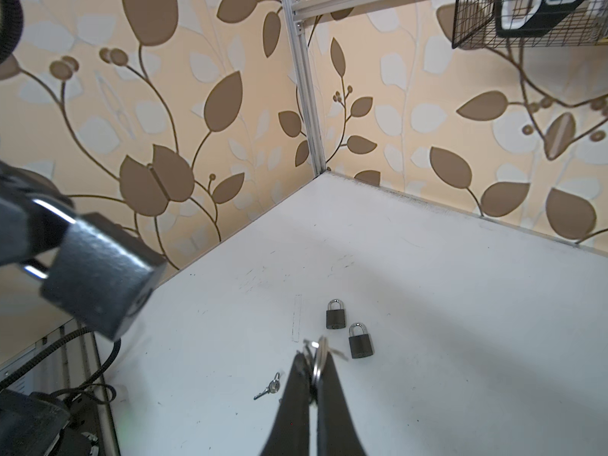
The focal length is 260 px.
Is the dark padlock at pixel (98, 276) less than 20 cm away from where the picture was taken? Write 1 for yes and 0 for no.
1

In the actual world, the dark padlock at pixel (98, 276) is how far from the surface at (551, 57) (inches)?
23.4 in

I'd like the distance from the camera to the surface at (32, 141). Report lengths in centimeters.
45.4 cm

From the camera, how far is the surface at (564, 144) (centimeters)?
41.2 cm

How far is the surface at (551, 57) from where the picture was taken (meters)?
0.372 m

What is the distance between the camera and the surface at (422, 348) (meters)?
0.377 m

